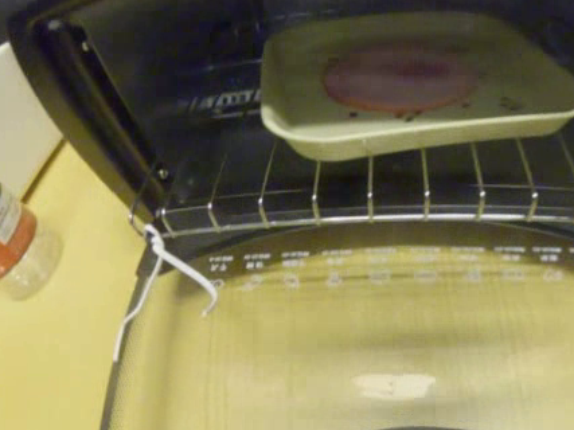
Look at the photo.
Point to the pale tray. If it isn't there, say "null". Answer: (414, 94)
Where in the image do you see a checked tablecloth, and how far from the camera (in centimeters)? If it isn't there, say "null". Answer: null
